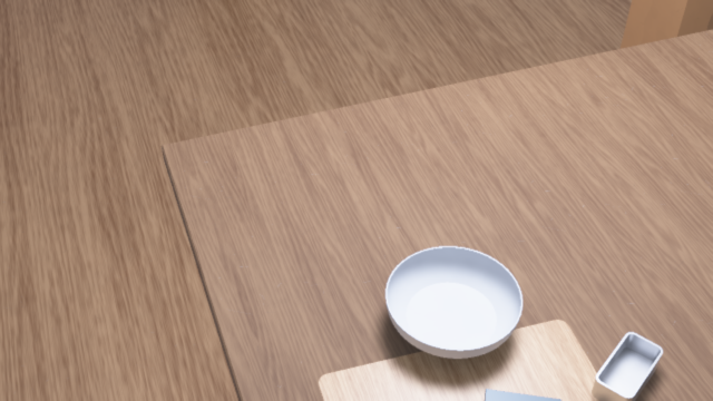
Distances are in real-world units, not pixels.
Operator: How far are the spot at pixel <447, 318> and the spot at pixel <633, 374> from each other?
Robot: 7.9 in
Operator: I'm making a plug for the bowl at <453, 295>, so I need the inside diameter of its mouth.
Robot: 5.6 in
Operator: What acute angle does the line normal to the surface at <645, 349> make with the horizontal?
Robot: 1 deg
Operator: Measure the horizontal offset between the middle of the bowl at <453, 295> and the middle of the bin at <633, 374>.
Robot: 7.4 in
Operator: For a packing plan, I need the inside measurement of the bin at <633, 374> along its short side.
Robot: 1.4 in
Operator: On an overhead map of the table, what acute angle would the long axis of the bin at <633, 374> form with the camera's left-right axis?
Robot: 52 deg
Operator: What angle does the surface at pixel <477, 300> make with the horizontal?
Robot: 0 deg
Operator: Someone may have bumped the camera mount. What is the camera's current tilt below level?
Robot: 43 deg
